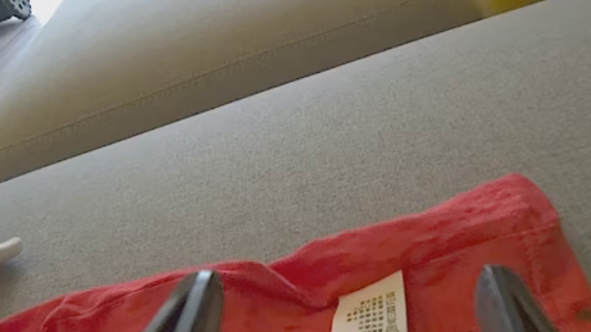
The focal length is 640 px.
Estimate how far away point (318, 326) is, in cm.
21.6
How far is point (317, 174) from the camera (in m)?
0.30
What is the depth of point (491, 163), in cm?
27.0
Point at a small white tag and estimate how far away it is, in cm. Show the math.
Pixel: (368, 324)
Opposite edges: (335, 316), (404, 306)
Span in the image = √((404 - 335)² + (316 - 306)²) = 70 px
True span ≈ 2.3 cm
Distance = focal length × true span / span in the image = 640 × 2.3 / 70 = 21.0 cm
